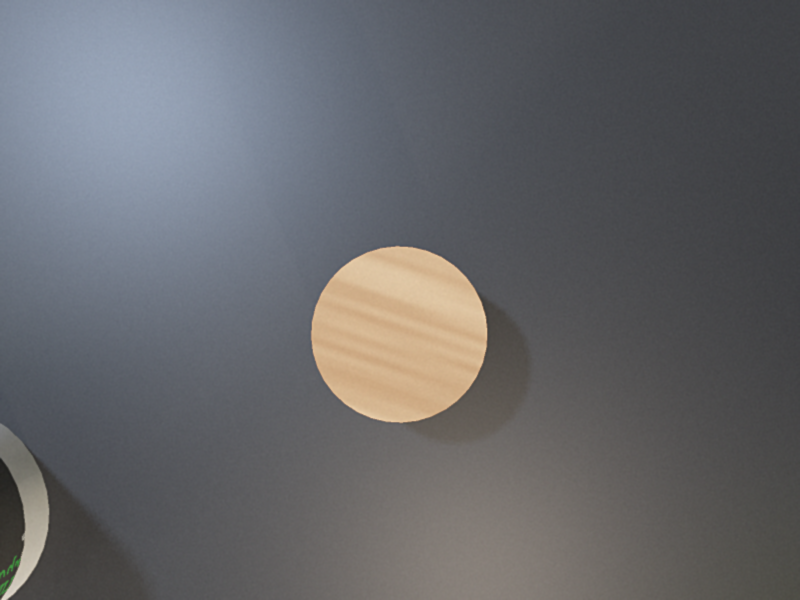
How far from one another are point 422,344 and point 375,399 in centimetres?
1.6

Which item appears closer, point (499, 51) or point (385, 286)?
point (385, 286)

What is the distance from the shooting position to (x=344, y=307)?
19.6 centimetres

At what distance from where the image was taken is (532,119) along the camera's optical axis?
0.771 ft

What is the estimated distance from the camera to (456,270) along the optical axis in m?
0.20

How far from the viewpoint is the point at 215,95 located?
23.5cm

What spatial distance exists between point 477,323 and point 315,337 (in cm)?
3.7

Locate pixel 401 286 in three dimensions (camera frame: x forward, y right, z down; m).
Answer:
(0.196, 0.000, -0.003)

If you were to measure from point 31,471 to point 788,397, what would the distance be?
205 mm

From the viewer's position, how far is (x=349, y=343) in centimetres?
19.6

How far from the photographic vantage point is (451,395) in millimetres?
196

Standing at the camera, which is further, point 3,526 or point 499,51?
point 499,51

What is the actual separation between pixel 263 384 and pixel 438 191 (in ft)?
0.23

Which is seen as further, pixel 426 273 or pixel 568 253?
pixel 568 253

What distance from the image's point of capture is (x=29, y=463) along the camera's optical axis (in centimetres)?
23.3

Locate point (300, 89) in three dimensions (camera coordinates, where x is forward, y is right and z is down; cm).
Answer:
(23.5, -2.7, -5.7)

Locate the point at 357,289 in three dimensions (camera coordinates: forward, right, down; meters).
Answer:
(0.196, -0.010, -0.002)

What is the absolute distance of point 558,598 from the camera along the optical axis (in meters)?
0.24

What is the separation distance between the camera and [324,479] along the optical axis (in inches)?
9.30

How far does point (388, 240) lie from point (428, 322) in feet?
0.15
